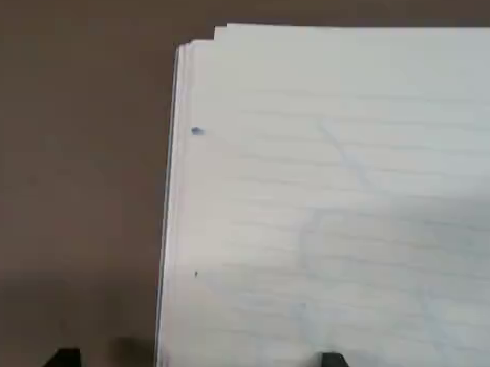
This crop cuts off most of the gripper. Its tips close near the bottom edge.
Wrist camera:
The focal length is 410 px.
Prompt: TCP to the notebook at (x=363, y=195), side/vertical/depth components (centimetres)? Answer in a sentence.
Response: The fingertips will meet the notebook at (x=363, y=195) after a gripper-frame move of 5.7 centimetres to the right, 6.2 centimetres up and 0.5 centimetres back.

